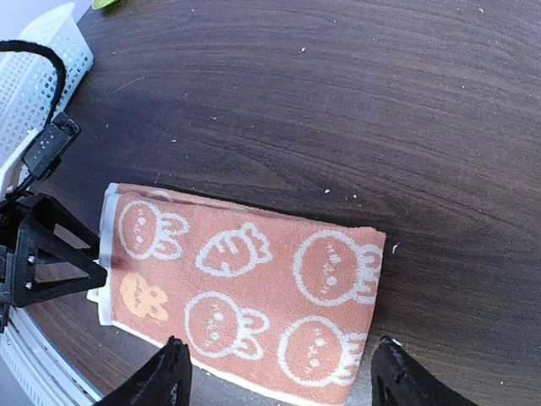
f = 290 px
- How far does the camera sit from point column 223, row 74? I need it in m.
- About 0.278 m
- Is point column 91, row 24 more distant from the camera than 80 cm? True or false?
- False
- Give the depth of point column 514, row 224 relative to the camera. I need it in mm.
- About 169 mm
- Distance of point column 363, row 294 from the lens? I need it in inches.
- About 6.7 in
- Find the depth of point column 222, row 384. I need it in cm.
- About 19.8 cm
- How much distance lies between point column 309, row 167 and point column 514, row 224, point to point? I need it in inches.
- About 6.9 in
